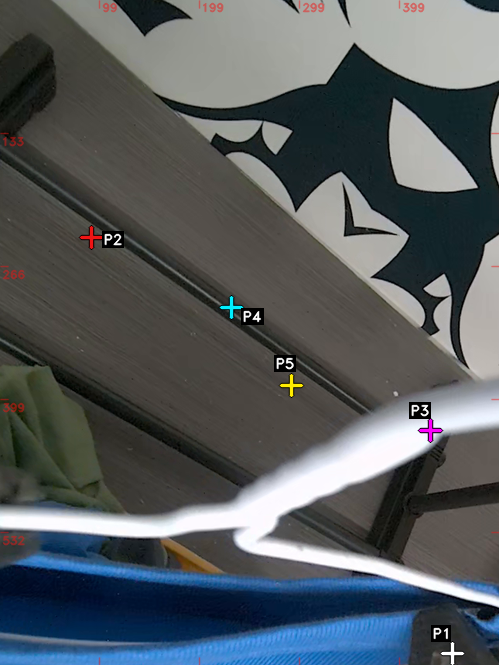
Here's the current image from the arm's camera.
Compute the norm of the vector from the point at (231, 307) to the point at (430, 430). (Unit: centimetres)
~53.0 centimetres
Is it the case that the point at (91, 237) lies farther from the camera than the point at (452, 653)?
yes
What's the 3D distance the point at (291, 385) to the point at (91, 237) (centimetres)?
About 24.5 centimetres apart.
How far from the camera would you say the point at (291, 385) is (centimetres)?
About 62.3 centimetres.
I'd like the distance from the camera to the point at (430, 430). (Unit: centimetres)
Estimated at 7.5 centimetres.
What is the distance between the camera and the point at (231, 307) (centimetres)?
The camera is 60.3 centimetres from the point at (231, 307).
